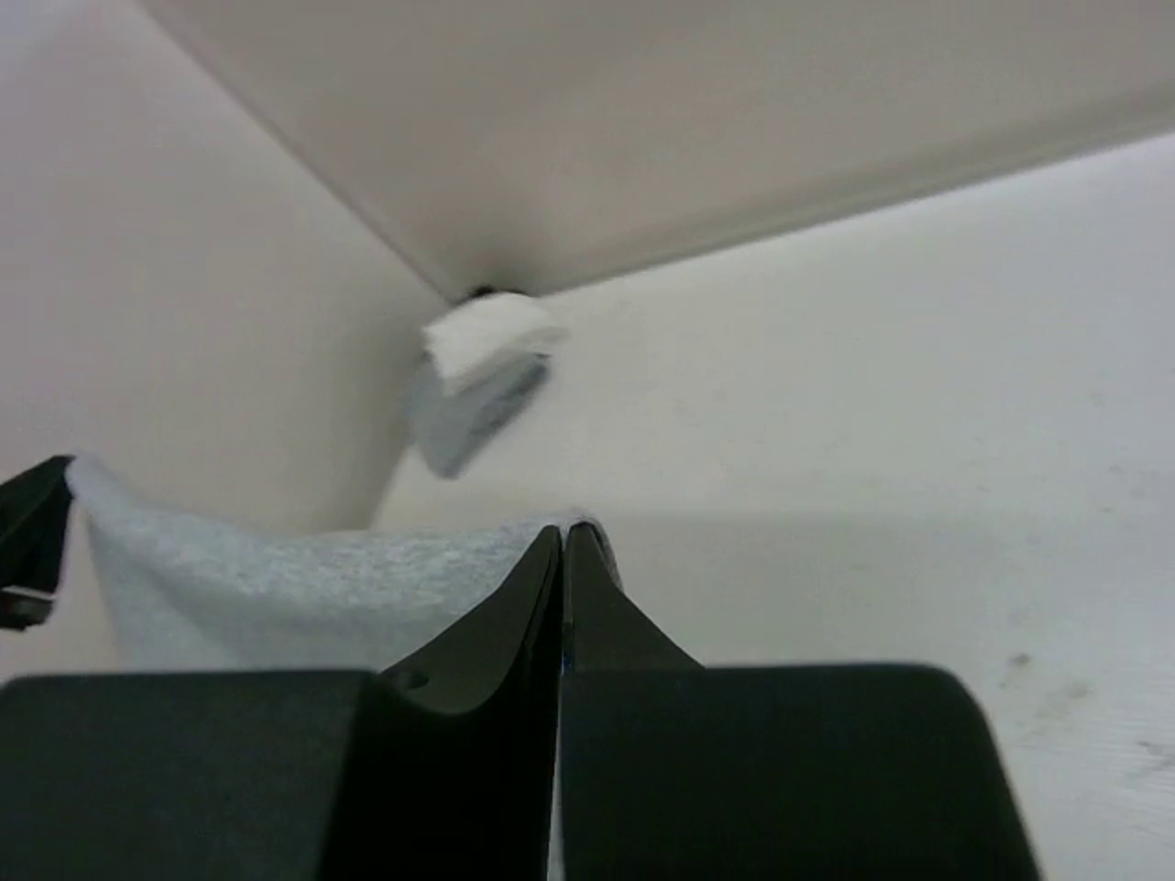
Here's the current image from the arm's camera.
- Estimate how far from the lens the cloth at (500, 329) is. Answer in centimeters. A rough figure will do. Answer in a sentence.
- In this image, the depth of the cloth at (500, 329) is roughly 87 cm.
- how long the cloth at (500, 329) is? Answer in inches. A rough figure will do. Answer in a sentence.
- The estimated length of the cloth at (500, 329) is 6 in.
